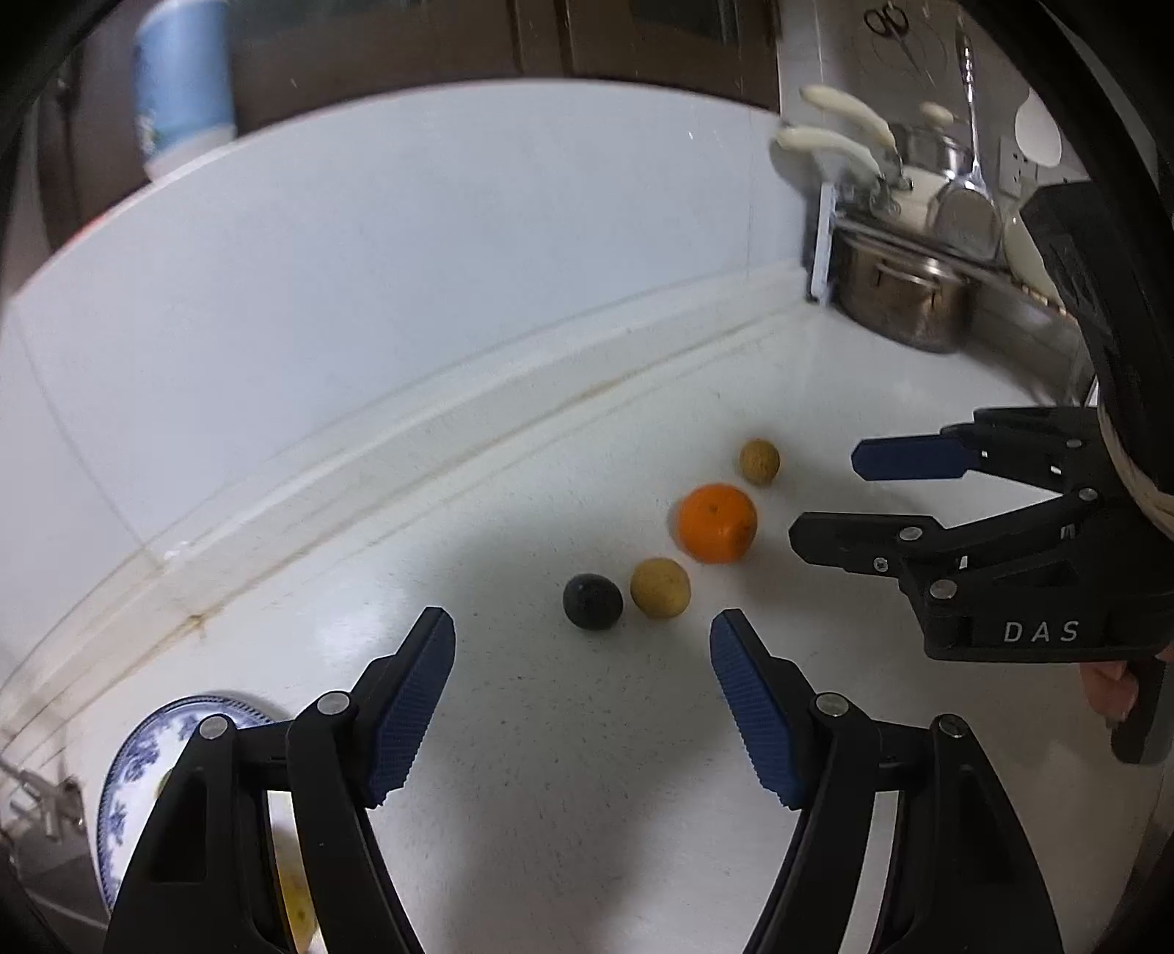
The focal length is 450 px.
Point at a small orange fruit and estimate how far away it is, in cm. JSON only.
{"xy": [715, 518], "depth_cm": 21.2}
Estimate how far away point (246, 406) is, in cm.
20.3
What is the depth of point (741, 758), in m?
0.156
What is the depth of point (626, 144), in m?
0.261
